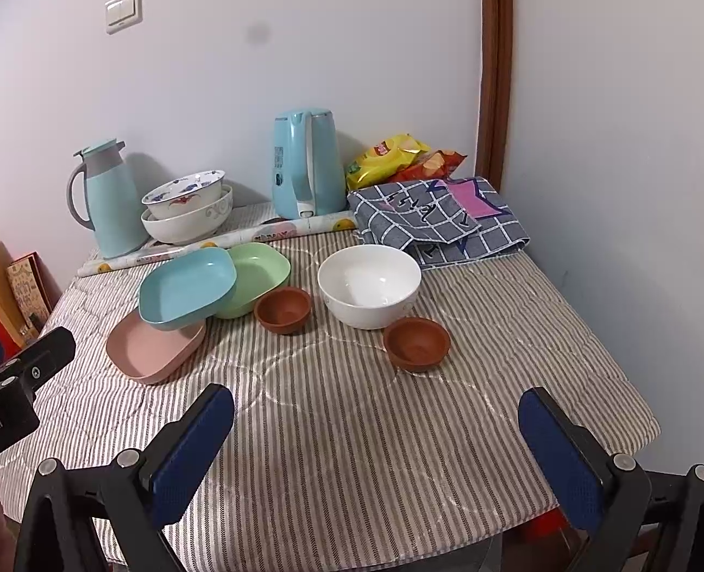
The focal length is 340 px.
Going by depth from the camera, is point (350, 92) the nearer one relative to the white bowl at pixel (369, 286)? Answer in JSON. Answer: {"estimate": false}
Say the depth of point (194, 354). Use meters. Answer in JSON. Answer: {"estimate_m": 0.382}
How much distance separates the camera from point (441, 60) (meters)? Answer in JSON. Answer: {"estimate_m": 0.603}
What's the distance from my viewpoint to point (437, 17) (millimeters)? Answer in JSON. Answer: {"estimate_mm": 538}
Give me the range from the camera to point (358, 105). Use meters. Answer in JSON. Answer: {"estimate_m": 0.646}
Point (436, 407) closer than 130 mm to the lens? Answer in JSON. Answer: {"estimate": false}
